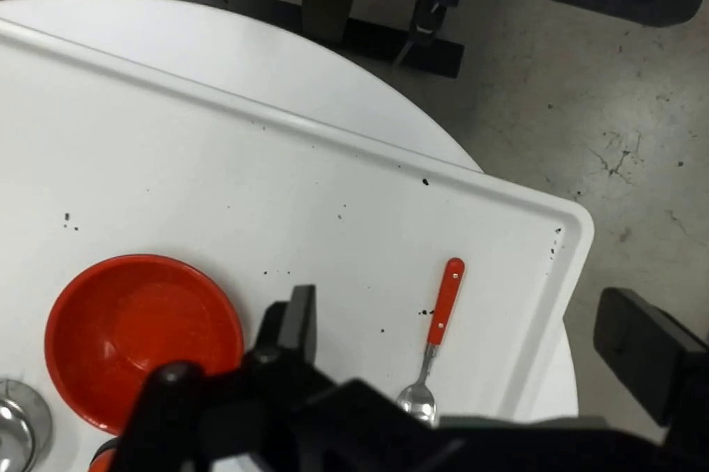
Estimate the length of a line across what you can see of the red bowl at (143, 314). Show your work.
Real size ≈ 17.0 cm
Edges: (52, 380), (217, 286)
Apparent size = √((217 - 52)² + (380 - 286)²) = 190 px
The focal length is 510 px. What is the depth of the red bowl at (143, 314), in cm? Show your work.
Distance from the camera = focal length × real size / apparent size = 510 × 17.0 / 190 = 45.6 cm
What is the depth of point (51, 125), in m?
0.453
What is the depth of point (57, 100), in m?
0.450
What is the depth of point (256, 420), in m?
0.114
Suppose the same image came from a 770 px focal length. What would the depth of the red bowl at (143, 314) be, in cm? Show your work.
Distance from the camera = focal length × real size / apparent size = 770 × 17.0 / 190 = 68.9 cm
